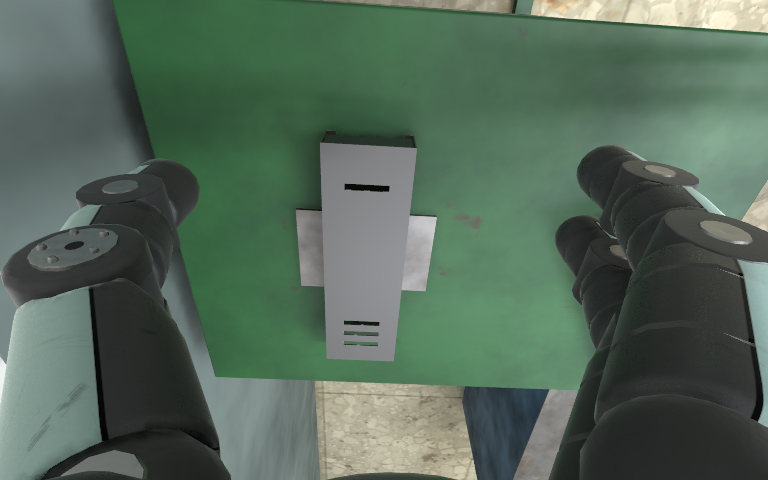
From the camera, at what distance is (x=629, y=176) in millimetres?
116

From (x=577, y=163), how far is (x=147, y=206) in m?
0.403

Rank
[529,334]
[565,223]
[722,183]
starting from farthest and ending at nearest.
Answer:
[529,334], [722,183], [565,223]

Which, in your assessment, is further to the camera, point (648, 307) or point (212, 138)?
point (212, 138)

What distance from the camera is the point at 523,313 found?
51.4 centimetres

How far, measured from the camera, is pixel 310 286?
1.600 ft

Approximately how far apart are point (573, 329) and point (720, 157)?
0.872 ft

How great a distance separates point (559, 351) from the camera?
55.4 centimetres

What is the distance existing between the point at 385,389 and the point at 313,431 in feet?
1.575

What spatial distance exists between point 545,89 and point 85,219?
37.5 cm

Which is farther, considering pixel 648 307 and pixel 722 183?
pixel 722 183

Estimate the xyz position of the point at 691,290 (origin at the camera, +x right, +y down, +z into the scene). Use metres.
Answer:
(0.052, 0.009, 0.064)

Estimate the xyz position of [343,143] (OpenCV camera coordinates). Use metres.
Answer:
(-0.037, -0.088, 0.346)

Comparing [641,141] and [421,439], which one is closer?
[641,141]

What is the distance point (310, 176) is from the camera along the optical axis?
406 millimetres

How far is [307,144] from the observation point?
0.388m

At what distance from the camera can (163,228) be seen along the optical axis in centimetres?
11.4

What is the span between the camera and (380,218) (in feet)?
1.267

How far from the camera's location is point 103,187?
4.66 inches

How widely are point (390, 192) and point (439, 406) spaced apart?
2.130m

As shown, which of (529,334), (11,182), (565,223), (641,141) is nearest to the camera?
(565,223)

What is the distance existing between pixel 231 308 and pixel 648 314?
20.31 inches

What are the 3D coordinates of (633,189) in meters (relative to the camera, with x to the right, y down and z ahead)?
(0.074, -0.015, 0.112)
